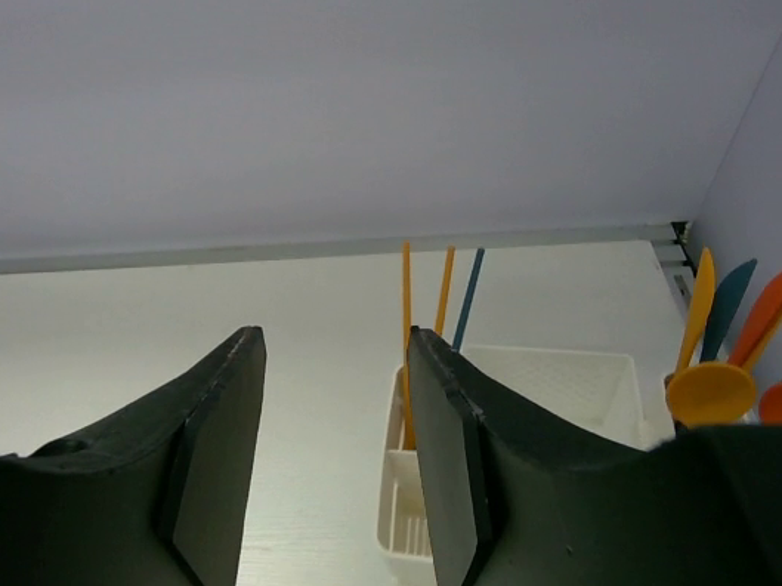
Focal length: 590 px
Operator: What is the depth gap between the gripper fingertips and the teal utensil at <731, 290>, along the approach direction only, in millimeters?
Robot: 124 millimeters.
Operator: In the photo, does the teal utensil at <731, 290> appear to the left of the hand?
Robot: No.
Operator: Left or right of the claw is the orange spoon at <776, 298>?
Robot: Right.
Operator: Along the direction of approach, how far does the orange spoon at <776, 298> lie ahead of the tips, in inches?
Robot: 4.3 inches.
